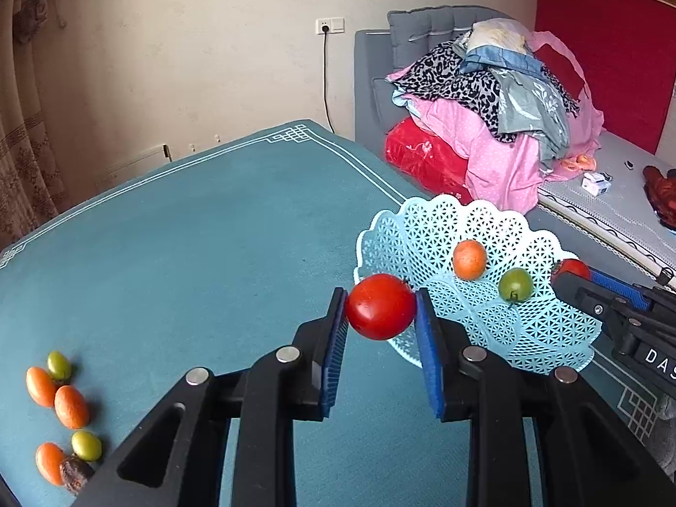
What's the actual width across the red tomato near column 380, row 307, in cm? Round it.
3
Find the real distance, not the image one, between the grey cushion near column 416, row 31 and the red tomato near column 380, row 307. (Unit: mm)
1760
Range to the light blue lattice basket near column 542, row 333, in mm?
227
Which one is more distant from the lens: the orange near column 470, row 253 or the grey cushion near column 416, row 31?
grey cushion
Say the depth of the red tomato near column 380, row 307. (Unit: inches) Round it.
4
